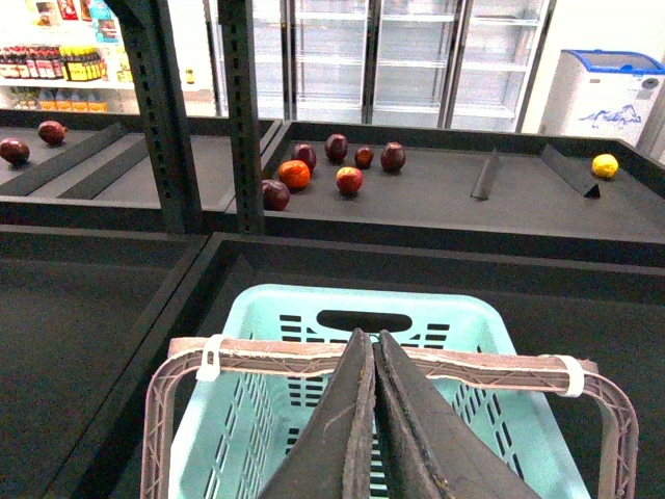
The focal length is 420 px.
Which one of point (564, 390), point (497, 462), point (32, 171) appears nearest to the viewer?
point (497, 462)

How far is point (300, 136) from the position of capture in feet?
5.133

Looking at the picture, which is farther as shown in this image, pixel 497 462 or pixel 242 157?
pixel 242 157

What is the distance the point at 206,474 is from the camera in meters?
0.311

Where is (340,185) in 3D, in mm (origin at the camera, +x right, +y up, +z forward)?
(24, 196, 1188)

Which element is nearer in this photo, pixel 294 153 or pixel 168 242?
pixel 168 242

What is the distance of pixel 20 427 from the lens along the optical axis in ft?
1.713

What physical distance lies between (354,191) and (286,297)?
30.63 inches

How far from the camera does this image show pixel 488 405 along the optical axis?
0.401 meters

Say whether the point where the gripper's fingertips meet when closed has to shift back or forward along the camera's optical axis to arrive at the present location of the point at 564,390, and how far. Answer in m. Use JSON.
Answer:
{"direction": "forward", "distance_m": 0.125}

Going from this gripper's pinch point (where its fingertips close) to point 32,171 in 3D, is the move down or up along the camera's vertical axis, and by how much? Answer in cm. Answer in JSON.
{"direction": "up", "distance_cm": 26.0}

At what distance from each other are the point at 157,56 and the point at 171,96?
67mm

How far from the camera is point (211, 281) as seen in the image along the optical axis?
0.725m

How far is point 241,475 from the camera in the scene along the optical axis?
0.386 metres

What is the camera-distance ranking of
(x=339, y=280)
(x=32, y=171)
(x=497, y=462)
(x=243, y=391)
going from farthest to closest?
(x=32, y=171)
(x=339, y=280)
(x=243, y=391)
(x=497, y=462)

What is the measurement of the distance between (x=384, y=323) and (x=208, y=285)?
1.205 feet

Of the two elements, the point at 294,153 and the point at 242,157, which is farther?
the point at 294,153

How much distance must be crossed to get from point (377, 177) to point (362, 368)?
1.258m

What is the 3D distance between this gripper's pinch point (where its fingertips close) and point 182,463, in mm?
243

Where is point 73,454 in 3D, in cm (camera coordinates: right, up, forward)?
(-26.9, -20.8, 42.6)

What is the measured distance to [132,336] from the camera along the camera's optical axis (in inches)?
22.62

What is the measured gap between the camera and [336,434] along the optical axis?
6.5 centimetres

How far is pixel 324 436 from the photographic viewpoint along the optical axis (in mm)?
64

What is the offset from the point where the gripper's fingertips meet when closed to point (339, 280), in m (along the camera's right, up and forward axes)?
(0.005, -0.028, 0.688)

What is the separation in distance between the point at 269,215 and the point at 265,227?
0.085ft

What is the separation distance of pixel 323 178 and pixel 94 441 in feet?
3.241

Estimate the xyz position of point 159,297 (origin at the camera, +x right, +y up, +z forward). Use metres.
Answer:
(-0.270, -0.068, 0.648)
